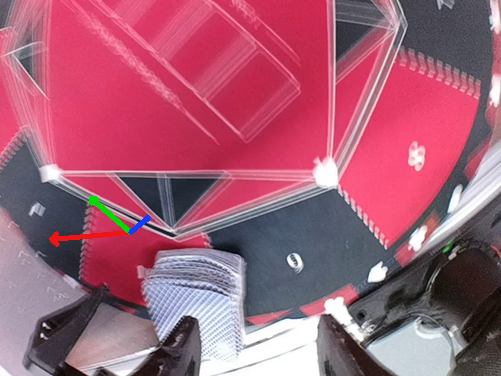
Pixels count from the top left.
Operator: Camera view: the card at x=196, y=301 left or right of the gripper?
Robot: Left.
